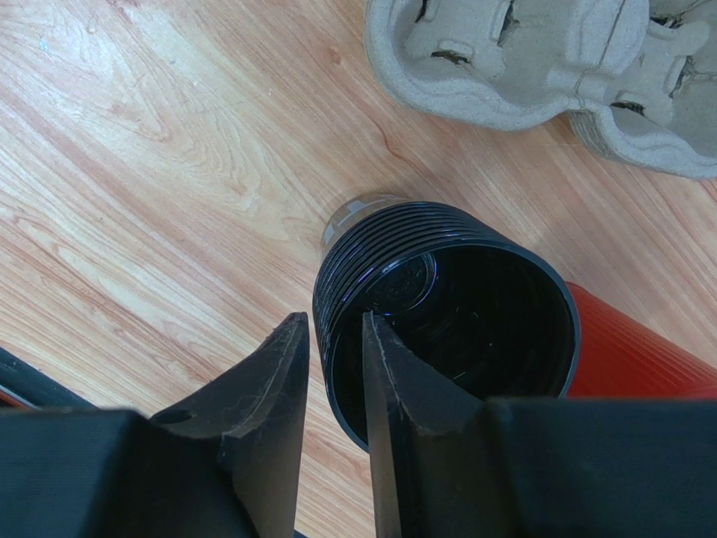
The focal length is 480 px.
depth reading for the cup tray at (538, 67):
23.6 centimetres.
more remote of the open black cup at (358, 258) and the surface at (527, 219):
The surface at (527, 219).
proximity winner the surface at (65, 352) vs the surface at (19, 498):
The surface at (19, 498).
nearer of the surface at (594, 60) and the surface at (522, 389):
The surface at (522, 389).
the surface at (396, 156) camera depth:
28.6 centimetres.
